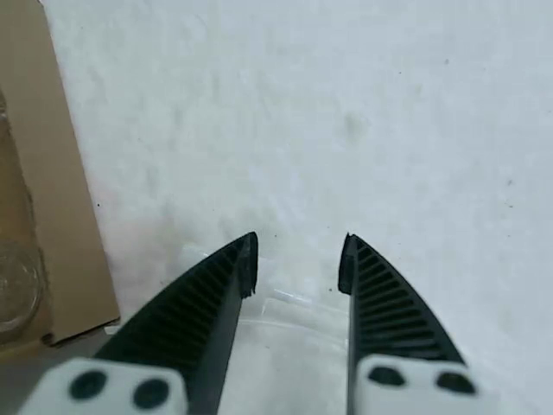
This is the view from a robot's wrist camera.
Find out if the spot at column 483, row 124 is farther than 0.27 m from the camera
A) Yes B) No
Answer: B
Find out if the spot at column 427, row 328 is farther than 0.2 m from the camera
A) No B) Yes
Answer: A
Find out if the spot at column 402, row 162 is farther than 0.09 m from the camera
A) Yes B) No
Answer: A
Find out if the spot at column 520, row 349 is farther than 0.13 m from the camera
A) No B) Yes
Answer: B
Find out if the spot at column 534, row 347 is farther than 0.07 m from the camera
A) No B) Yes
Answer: B
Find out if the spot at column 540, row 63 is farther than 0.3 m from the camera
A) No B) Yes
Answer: A
